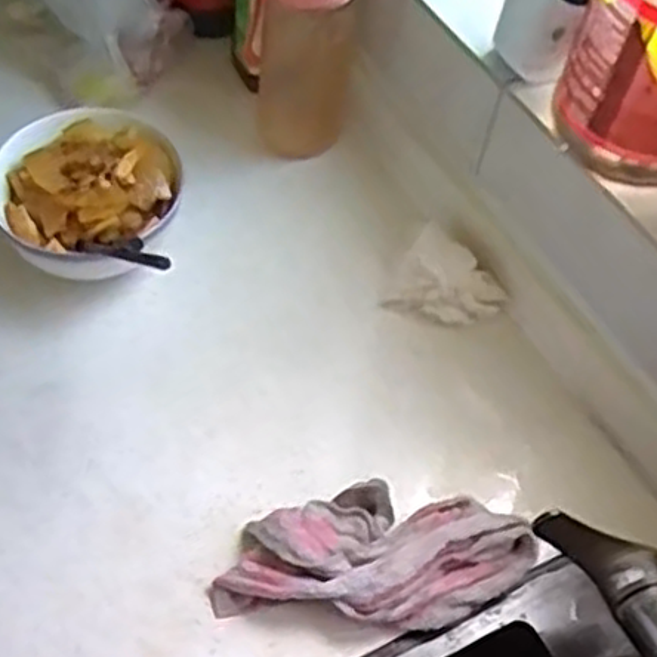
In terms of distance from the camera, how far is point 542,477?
2.313 feet

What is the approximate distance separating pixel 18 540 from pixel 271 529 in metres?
0.179

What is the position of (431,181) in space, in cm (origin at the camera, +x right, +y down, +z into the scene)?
(9.0, -13.1, 88.3)

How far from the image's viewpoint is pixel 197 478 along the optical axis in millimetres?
653

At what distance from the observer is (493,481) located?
68.6 centimetres

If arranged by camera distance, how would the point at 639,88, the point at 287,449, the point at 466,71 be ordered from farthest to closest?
the point at 466,71 > the point at 287,449 > the point at 639,88

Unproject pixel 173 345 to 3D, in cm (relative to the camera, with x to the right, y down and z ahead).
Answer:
(-11.7, 1.3, 69.3)

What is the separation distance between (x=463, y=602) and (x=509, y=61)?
36.9 centimetres

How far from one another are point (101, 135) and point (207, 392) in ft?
0.749

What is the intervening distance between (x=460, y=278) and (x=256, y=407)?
0.188m

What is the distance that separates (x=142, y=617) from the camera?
585mm

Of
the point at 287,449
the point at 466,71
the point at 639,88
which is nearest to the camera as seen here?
the point at 639,88

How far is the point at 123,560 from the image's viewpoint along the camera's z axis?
0.606m

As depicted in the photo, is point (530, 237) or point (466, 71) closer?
point (530, 237)

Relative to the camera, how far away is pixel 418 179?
0.884m

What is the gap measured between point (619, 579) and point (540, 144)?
1.032 ft

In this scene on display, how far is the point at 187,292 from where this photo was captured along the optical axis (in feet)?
2.343

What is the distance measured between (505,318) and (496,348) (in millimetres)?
24

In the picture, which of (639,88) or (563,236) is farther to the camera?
(563,236)

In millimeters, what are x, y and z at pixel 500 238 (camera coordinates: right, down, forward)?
(126, -64, 731)

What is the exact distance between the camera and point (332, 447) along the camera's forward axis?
2.215 feet

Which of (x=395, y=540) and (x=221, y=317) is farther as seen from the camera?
(x=221, y=317)

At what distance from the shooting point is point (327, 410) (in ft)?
2.289
